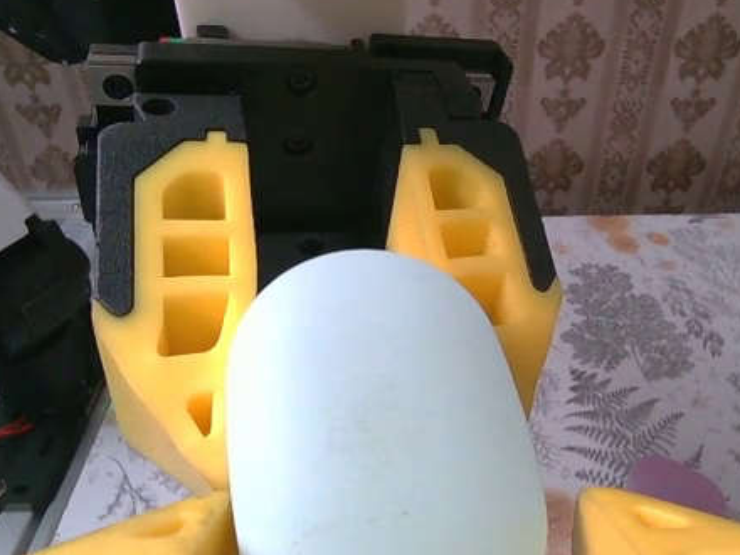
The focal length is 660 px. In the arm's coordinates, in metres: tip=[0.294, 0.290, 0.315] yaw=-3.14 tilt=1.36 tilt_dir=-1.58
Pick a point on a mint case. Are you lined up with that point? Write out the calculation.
Mint case: pixel (382, 458)
Where the gripper would land, going straight down: (411, 522)
Error right in the image ≈ -0.004 m
Error up in the image ≈ -0.002 m
Image right, in the arm's axes = (cos(yaw), sin(yaw)) = (cos(-3.14), sin(-3.14)) = (-1.000, -0.002)
Image up, in the arm's axes = (-sin(yaw), cos(yaw)) = (0.002, -1.000)
Move = error right × image right + error up × image up = -0.004 × (-1.000, -0.002) + (-0.002) × (0.002, -1.000) = (0.004, 0.002) m
New position = tip + move = (0.294, 0.290) + (0.004, 0.002) = (0.298, 0.292) m
Distance to move = √(0.004² + 0.002²) = 0.004 m
Lined up (within 0.02 m)? 0.004 < 0.02, so yes
